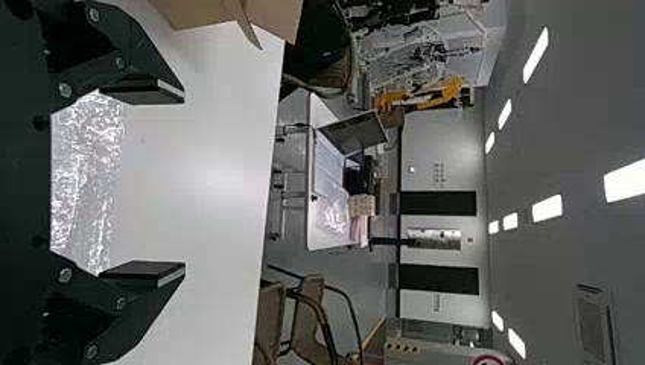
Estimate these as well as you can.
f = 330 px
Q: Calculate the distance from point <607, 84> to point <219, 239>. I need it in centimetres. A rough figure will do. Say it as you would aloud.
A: four hundred centimetres
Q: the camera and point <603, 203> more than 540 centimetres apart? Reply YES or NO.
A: NO
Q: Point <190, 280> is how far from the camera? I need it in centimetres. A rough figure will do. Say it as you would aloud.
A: forty-five centimetres
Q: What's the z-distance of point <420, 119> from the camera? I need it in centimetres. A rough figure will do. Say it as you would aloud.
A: seven hundred ninety-eight centimetres
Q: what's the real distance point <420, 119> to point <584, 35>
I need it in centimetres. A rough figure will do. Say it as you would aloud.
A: four hundred forty-two centimetres
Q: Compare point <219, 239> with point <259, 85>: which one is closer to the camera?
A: point <219, 239>
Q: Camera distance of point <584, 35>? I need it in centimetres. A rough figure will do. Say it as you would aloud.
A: three hundred sixty centimetres
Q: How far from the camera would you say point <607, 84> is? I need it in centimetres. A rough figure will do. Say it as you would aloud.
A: three hundred fourteen centimetres
